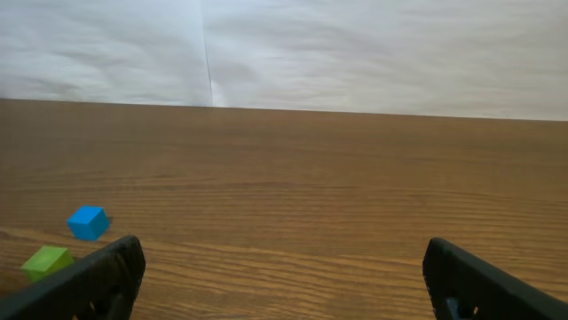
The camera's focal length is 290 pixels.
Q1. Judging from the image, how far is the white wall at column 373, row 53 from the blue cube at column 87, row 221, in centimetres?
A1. roughly 53.3 cm

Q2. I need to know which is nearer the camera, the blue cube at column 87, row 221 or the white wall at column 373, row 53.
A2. the blue cube

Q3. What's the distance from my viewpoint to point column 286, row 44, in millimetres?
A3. roughly 566 mm

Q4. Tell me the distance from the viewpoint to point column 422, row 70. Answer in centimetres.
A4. roughly 56.5 cm

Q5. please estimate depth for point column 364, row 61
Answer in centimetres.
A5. roughly 56.8 cm

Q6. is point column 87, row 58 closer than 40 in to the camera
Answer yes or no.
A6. yes

